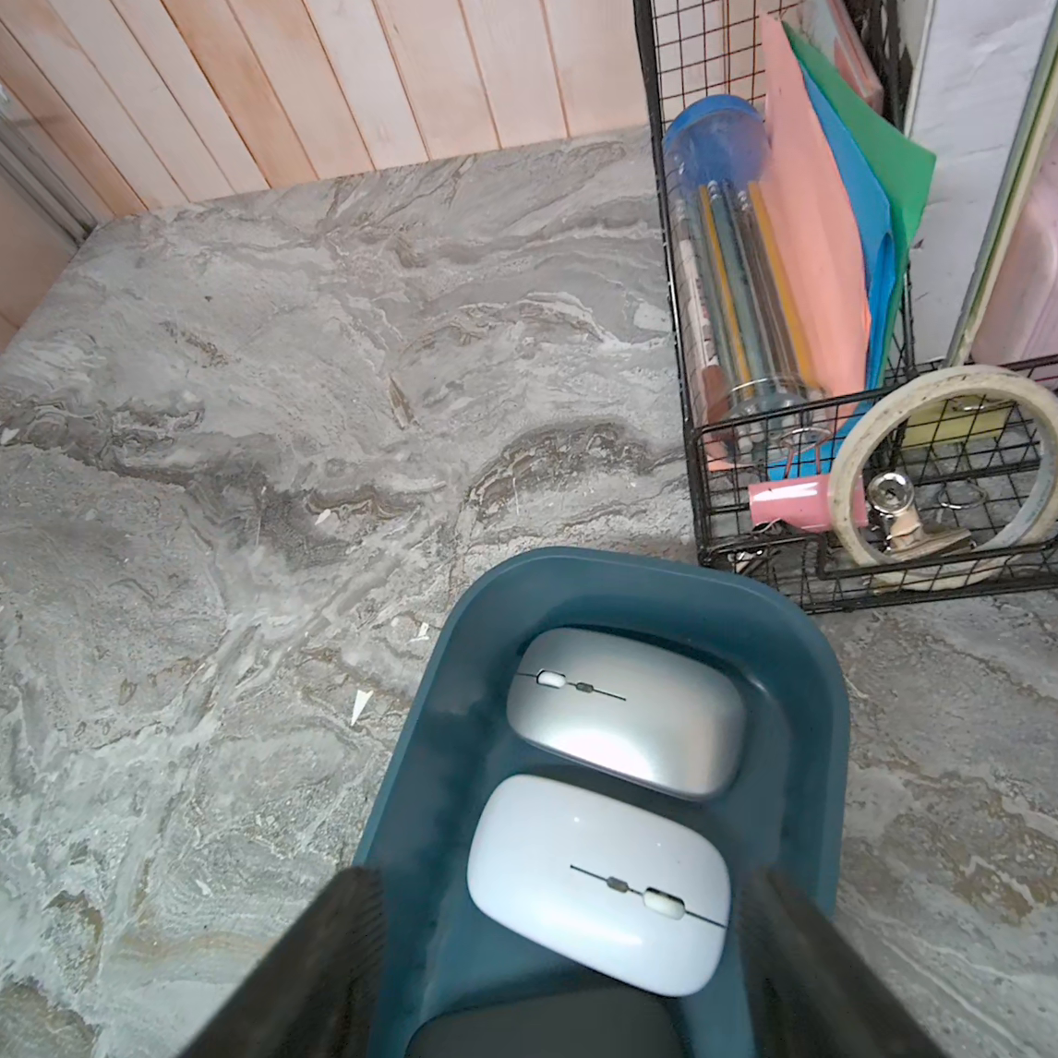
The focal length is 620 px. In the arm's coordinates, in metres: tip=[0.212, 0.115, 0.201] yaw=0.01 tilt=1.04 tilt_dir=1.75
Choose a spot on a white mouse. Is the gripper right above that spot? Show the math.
White mouse: at (591, 874)
Going straight down, the gripper lands at: (690, 933)
Offset right in the picture ≈ -0.036 m
Offset up in the picture ≈ 0.019 m
Picture right, in the arm's axes = (cos(yaw), sin(yaw)) = (cos(0.01), sin(0.01)) = (1.000, 0.010)
Picture up, in the arm's axes = (-sin(yaw), cos(yaw)) = (-0.010, 1.000)
Move = offset right × picture right + offset up × picture up = -0.036 × (1.000, 0.010) + 0.019 × (-0.010, 1.000) = (-0.036, 0.019) m
Target = tip + move = (0.212, 0.115) + (-0.036, 0.019) = (0.176, 0.134) m
Length of the move = √((-0.036)² + 0.019²) = 0.041 m
Lined up (within 0.02 m)? 0.041 ≥ 0.02, so no
